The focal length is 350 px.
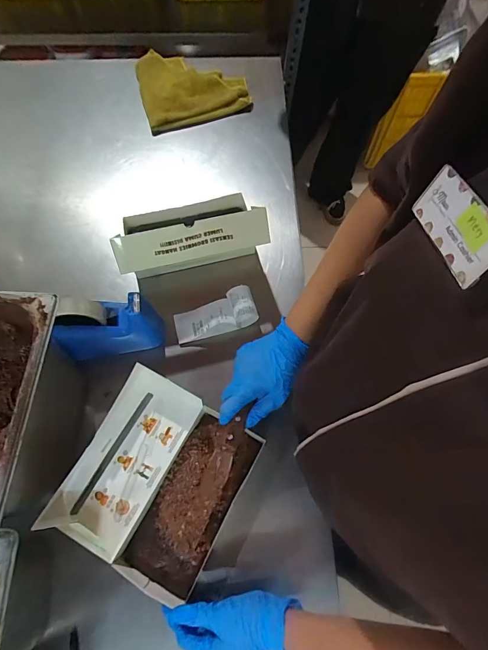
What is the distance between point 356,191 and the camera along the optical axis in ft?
5.547

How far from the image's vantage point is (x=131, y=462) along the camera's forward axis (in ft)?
1.515

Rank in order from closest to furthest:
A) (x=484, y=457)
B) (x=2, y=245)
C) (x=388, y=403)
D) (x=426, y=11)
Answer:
(x=484, y=457) < (x=388, y=403) < (x=2, y=245) < (x=426, y=11)

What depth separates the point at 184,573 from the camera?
428 millimetres

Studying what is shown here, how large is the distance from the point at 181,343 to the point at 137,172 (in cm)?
47.3

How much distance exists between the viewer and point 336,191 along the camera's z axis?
5.701 feet

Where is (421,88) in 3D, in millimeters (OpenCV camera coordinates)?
(682, -907, 1424)

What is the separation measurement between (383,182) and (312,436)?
0.274 meters

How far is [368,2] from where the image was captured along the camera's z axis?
1.017m

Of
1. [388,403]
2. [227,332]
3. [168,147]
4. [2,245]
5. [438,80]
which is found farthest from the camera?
[438,80]

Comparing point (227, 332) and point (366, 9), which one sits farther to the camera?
point (366, 9)

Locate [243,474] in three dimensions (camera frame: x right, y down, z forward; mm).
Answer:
(-1, 204, 473)

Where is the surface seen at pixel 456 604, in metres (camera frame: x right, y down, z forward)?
(0.102, 0.134, 0.166)

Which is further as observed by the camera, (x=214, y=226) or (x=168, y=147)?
(x=168, y=147)

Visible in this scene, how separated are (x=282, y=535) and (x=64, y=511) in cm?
28.9

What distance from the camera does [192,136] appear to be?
79.5 cm

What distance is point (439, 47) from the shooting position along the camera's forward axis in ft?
4.763

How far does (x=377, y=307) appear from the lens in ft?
0.835

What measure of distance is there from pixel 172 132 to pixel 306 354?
2.024 ft

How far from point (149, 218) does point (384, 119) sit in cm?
125.6

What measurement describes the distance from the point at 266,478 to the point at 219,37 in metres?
1.846

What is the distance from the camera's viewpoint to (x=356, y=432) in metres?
0.260

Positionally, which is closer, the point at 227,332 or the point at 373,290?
the point at 373,290
